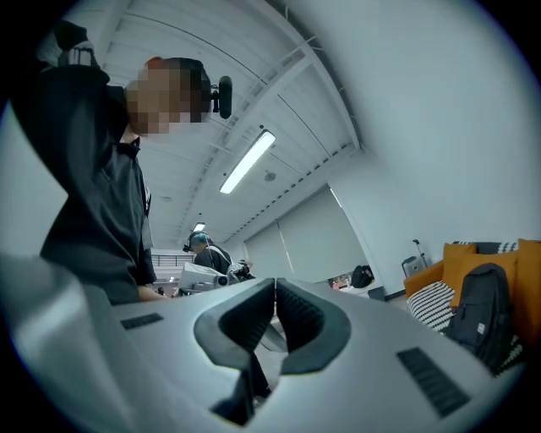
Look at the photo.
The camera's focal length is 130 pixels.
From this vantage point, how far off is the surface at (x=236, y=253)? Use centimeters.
Roughly 418.1cm.
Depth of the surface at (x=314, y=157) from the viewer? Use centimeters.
That's 225.5cm.
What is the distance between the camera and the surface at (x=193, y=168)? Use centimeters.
The surface at (x=193, y=168) sits about 166.5cm away.
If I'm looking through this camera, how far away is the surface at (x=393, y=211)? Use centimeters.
Around 157.3cm.
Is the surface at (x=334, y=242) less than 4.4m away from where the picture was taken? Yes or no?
yes
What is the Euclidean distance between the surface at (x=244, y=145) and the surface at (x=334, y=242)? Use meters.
About 2.306m, straight-line.
